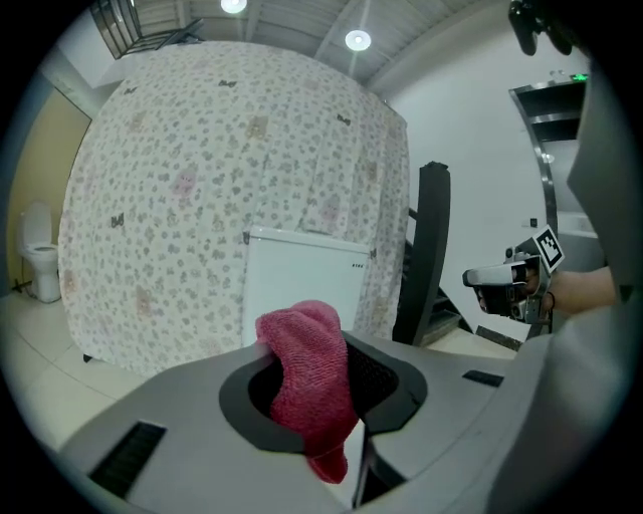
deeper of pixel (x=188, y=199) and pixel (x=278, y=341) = Pixel (x=188, y=199).
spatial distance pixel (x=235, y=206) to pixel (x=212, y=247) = 6.7 inches.
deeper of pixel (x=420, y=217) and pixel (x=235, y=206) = Pixel (x=420, y=217).
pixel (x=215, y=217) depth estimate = 18.3 inches.
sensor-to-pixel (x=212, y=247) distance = 18.6 inches.
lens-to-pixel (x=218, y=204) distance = 18.3 inches.
